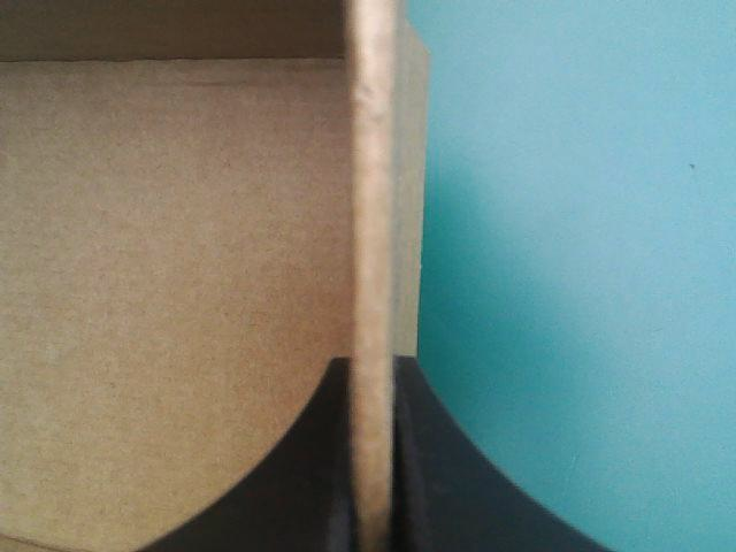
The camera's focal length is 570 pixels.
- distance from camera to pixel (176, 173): 7 inches
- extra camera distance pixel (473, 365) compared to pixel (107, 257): 2 inches
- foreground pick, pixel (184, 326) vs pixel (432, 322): Pixel (184, 326)
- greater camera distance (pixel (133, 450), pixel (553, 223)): Pixel (553, 223)
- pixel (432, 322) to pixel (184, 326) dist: 4 inches
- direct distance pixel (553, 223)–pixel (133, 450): 7 inches
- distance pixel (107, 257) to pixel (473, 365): 6 inches
